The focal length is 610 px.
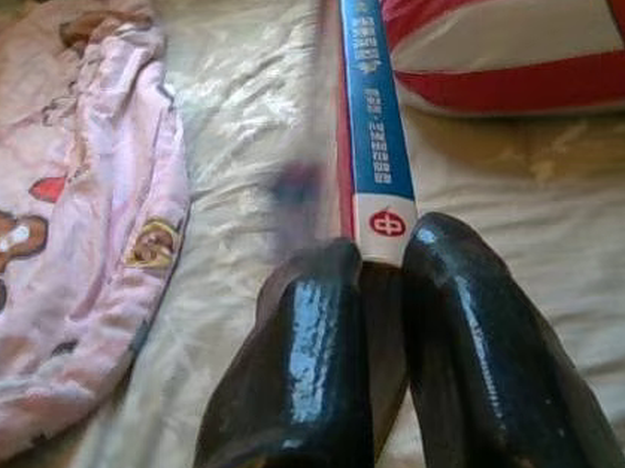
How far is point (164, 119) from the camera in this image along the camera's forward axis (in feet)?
2.637

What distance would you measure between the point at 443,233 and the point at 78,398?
0.471 m

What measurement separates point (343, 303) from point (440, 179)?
2.048 feet

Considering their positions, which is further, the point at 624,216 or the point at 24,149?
the point at 24,149

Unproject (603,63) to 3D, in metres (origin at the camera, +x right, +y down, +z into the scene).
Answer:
(0.315, -0.186, 0.628)

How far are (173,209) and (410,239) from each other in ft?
1.996

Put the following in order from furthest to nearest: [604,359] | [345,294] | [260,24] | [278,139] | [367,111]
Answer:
[260,24] > [278,139] > [604,359] > [367,111] > [345,294]

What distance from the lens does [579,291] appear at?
1.683ft

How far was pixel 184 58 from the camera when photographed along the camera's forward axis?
1032mm

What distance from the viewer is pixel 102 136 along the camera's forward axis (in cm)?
78.1

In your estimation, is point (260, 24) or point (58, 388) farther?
point (260, 24)

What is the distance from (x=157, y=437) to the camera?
473mm

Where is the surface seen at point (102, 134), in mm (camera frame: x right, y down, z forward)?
(-263, -123, 784)

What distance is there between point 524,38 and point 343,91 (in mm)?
584

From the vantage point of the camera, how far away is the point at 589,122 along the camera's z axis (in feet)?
2.316

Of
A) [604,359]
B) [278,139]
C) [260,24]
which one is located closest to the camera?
[604,359]

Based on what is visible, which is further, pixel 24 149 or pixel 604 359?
pixel 24 149

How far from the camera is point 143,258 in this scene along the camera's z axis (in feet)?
2.025

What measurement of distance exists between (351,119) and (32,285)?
0.568 metres

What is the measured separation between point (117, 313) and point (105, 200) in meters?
0.183

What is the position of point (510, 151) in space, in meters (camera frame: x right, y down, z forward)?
(0.233, -0.098, 0.692)

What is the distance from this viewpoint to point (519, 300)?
6.9 centimetres

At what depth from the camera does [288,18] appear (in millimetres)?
1107
